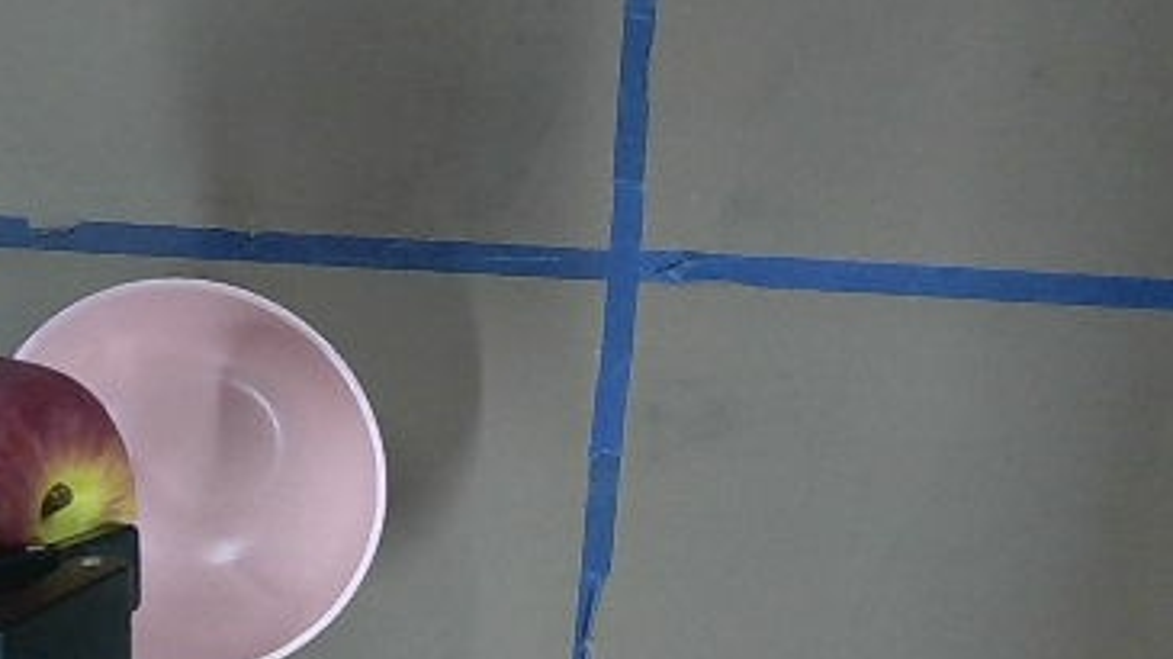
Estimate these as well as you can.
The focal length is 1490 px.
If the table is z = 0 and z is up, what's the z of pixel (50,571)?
19.4 centimeters

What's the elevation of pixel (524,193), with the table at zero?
0.0 centimeters

